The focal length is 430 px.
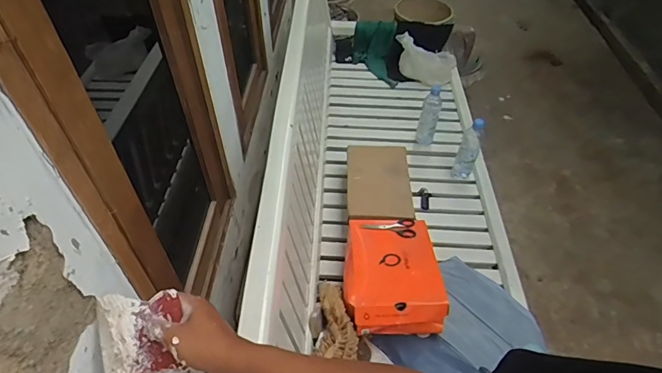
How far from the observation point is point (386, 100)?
6.271ft

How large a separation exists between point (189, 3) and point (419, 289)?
81.7 centimetres

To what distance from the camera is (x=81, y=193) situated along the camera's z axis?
504 millimetres

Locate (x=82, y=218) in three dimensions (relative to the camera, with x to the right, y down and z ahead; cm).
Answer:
(-29.3, 3.8, 50.5)

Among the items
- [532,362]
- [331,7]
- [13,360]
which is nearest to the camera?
[532,362]

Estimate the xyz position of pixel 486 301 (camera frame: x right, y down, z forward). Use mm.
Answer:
(431, 319, 1193)

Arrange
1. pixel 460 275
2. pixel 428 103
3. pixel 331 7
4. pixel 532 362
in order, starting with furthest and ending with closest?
pixel 331 7, pixel 428 103, pixel 460 275, pixel 532 362

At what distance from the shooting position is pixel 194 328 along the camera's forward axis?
1.610 feet

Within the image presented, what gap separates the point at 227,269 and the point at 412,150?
2.748 feet

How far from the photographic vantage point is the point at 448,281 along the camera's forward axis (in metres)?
1.21

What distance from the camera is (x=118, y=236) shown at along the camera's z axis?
59.4 centimetres

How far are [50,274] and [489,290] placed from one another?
1103mm

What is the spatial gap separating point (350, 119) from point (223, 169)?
753mm

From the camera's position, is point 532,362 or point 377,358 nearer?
point 532,362

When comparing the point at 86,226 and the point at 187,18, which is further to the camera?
the point at 187,18

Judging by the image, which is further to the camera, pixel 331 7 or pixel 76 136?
pixel 331 7

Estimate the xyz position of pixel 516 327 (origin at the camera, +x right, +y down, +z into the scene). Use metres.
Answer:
(0.491, 0.374, 1.135)

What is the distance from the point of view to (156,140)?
51.78 inches

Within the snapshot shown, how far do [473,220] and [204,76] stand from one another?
98.3 cm

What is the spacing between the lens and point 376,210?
53.11 inches

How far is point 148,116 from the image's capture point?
121.1cm

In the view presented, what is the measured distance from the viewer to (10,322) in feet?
1.30

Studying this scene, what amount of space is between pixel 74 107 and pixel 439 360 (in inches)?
35.94
